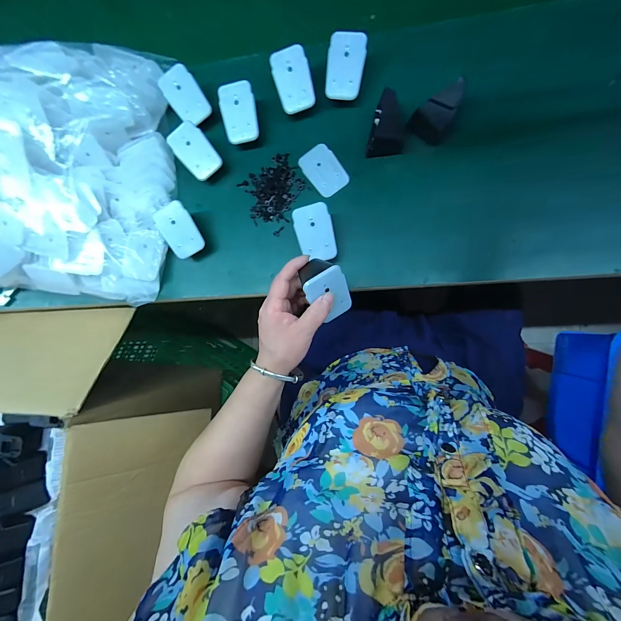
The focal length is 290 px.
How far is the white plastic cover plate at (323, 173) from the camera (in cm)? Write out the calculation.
Edge pixels: (308, 151), (339, 191)
Physical size ≈ 7.0 cm
Apparent size = √((339 − 308)² + (191 − 151)²) = 51 px
Distance = focal length × physical size ÷ apparent size = 290 × 7.0 ÷ 51 = 39.8 cm
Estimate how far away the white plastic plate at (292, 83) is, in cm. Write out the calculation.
Edge pixels: (284, 48), (304, 110)
Physical size ≈ 8.5 cm
Apparent size = √((304 − 284)² + (110 − 48)²) = 65 px
Distance = focal length × physical size ÷ apparent size = 290 × 8.5 ÷ 65 = 37.9 cm
